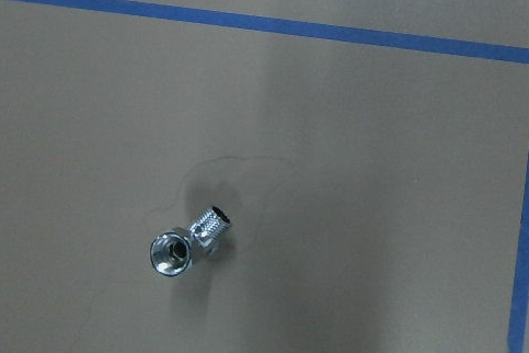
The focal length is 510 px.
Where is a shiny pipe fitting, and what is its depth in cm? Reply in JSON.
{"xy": [174, 251], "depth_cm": 29.8}
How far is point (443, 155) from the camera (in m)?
0.329
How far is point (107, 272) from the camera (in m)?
0.342
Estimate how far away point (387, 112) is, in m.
0.335
